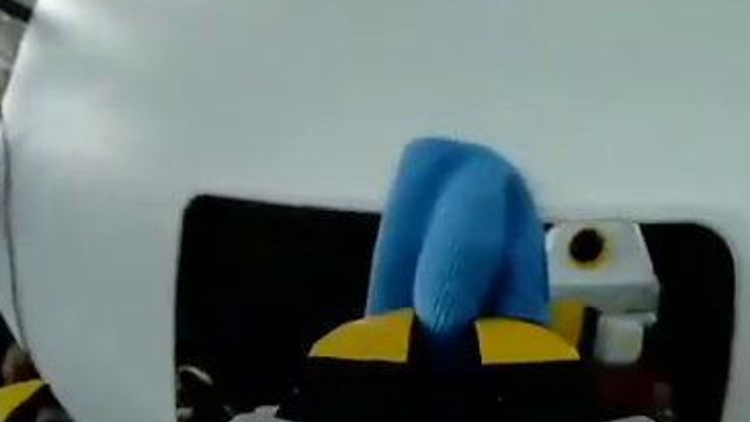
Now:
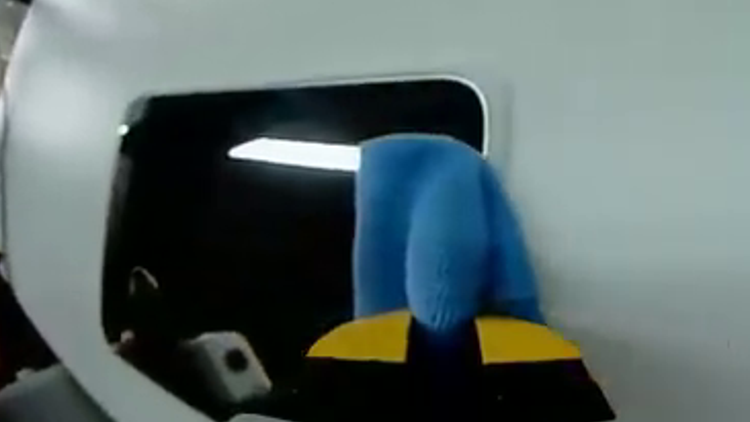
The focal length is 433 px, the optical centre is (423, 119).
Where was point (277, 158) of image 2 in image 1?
hidden
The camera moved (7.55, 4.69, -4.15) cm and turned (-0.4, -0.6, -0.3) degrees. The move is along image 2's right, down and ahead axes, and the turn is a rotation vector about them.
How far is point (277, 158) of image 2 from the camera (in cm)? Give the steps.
In image 1: hidden, so can't triangulate
Depth by eye ≈ 17.4 cm
